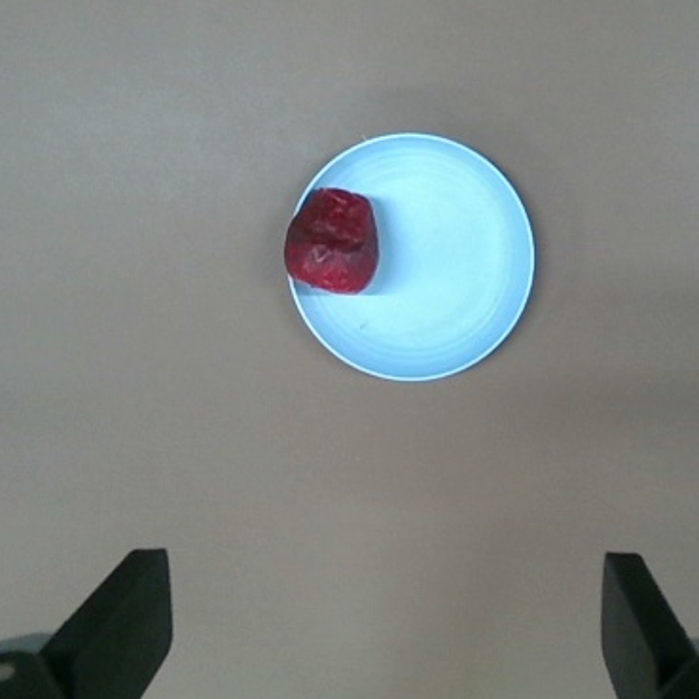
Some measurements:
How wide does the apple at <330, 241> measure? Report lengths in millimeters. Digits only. 70
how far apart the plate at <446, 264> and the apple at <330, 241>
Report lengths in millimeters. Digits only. 105
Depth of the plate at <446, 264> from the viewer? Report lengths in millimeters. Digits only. 603
